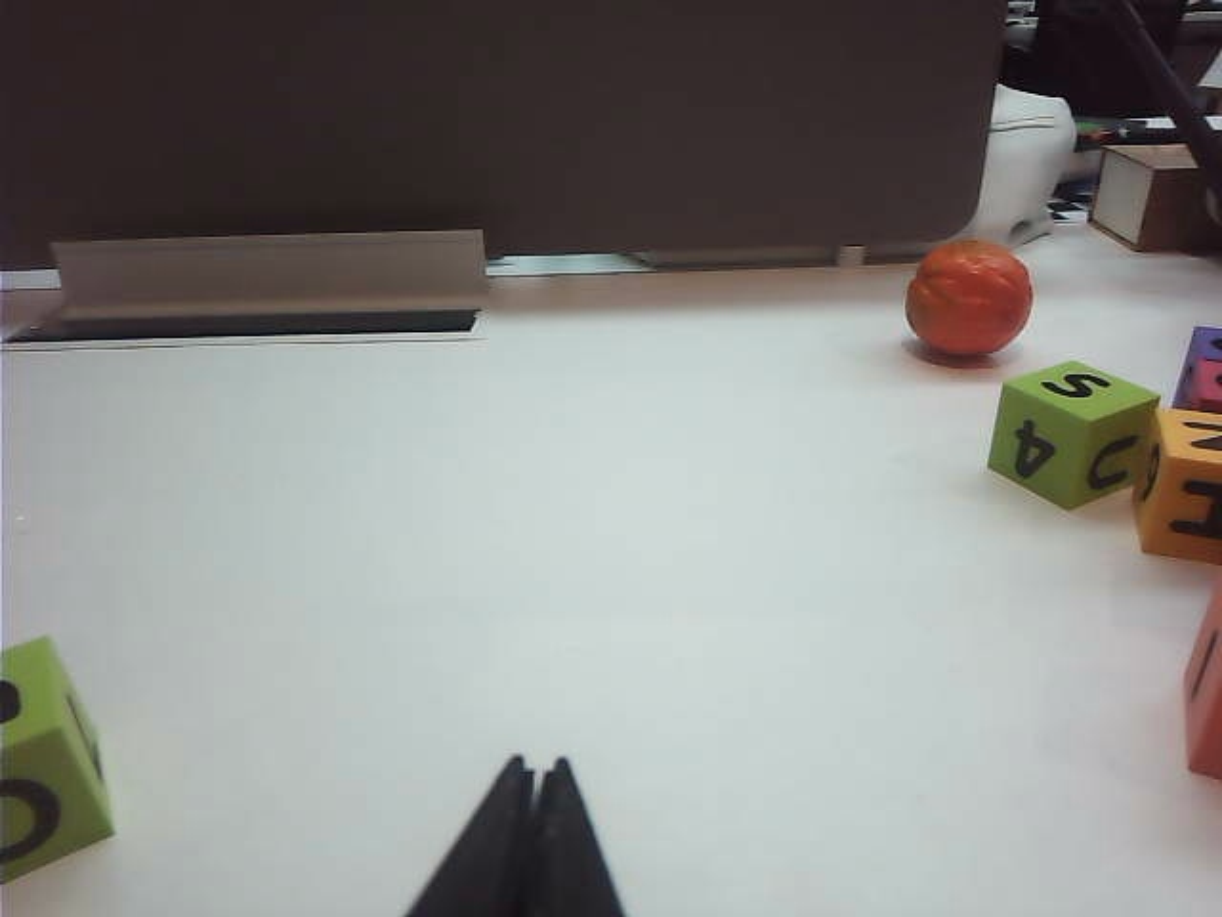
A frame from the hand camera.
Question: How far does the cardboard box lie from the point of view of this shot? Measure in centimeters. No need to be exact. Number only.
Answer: 76

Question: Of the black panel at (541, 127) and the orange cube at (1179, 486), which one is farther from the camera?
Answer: black panel

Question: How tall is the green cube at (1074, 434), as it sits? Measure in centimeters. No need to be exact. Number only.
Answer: 5

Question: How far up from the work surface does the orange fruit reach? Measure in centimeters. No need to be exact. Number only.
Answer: 7

